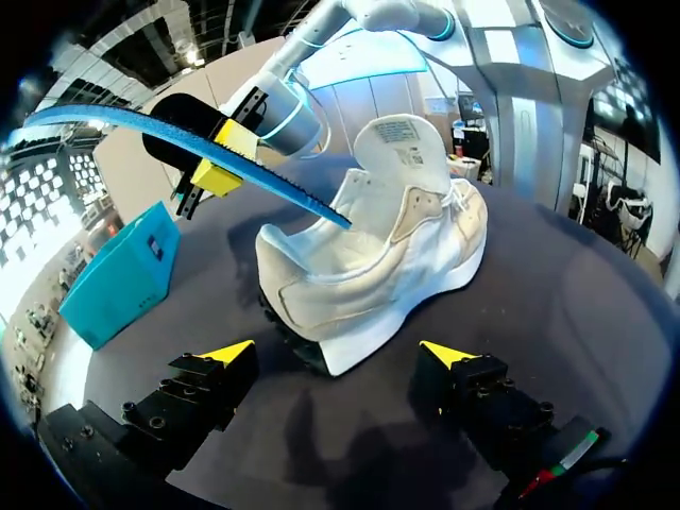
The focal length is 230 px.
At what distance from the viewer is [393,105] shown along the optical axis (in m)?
2.147

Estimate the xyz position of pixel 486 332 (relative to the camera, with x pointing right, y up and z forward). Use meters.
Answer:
(0.132, -0.064, 0.162)

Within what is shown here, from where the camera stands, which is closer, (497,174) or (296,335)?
(296,335)

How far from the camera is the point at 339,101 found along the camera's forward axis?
1.899 metres

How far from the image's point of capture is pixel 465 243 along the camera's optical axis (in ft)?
0.628

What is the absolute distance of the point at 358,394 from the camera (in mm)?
155

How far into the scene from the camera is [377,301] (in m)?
0.156

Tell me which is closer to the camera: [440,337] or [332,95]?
[440,337]

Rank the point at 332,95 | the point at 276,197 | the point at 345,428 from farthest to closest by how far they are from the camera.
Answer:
the point at 332,95 > the point at 276,197 > the point at 345,428

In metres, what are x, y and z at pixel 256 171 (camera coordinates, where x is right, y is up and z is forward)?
(-0.030, 0.033, 0.075)

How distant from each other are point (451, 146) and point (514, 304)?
2917 mm

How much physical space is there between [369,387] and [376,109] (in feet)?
8.817

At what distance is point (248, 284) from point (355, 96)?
2.434 metres

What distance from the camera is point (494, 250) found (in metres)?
0.234

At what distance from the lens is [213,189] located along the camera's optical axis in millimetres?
115

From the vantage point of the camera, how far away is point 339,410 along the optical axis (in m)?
0.147

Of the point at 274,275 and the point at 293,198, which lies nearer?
the point at 293,198

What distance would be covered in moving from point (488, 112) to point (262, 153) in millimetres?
1858

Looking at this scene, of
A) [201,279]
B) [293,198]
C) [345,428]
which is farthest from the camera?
[201,279]

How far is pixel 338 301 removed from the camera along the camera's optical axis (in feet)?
0.472

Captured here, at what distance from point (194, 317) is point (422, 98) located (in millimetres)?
3260

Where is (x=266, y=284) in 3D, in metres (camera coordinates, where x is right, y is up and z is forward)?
(-0.047, -0.016, 0.142)

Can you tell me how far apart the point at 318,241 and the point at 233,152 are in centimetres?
13.5
